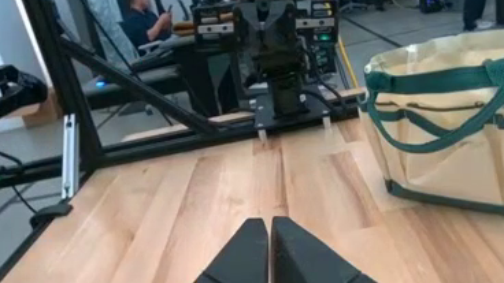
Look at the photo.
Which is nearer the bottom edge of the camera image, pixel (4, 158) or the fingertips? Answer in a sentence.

The fingertips are nearer the bottom of the camera image than pixel (4, 158).

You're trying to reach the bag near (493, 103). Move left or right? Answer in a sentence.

To center on the bag, the arm must translate right.

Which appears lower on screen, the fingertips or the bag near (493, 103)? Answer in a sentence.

In the image, the fingertips appear lower than the bag near (493, 103).

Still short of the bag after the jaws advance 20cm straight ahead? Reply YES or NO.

YES

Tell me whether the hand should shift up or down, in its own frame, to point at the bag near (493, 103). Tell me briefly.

You'd move down.

